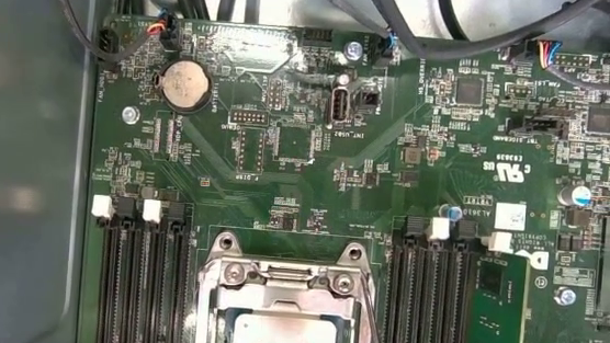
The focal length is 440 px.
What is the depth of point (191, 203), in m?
0.190
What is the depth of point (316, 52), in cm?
19.0
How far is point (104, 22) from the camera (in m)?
0.189
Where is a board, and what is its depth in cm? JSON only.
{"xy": [258, 166], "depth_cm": 18.9}
